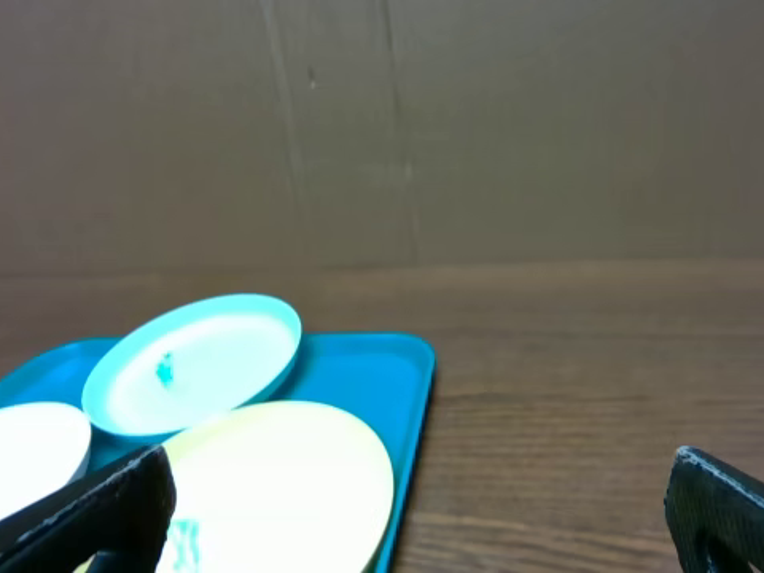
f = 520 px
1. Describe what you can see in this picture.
A blue tray holding several pale dishes sits on a brown wood-grain surface in front of a plain brownish-grey backdrop, with dark gripper fingers at the lower edges.
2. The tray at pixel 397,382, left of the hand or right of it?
left
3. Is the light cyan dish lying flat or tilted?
The light cyan dish is tilted.
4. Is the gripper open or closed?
The gripper is open.
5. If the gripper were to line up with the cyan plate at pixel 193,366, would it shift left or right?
left
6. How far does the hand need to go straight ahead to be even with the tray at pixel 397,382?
about 281 millimetres
